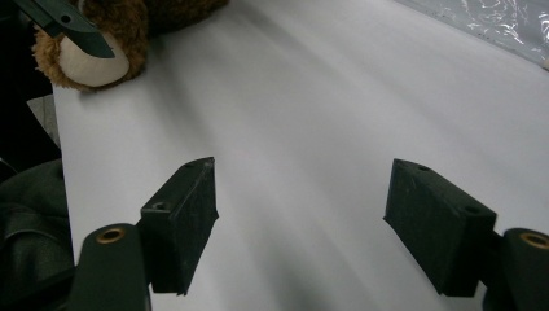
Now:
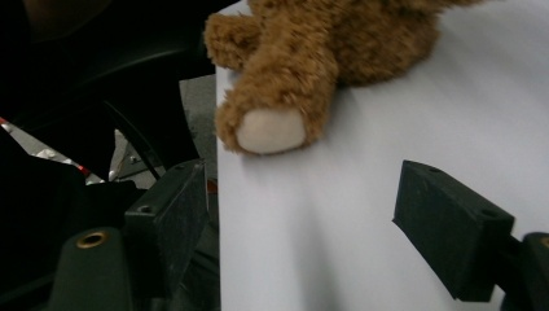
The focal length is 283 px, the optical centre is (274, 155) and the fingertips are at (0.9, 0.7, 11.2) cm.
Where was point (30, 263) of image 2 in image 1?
out of view
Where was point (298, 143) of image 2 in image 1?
[126, 73]
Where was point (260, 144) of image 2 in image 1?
[90, 76]
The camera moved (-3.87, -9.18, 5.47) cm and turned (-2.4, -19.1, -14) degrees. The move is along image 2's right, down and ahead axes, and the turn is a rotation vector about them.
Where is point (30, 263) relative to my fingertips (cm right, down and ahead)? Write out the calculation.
Same point in image 1: out of view, so can't triangulate
Depth ≈ 20.1 cm
Right of the camera ≈ -17.5 cm
Down from the camera ≈ 7.8 cm
Offset = (right, down, depth) - fingertips = (-17.5, 7.8, 20.1) - (0.9, 0.7, 11.2) = (-18.4, 7.1, 8.9) cm
Between the fingers? no
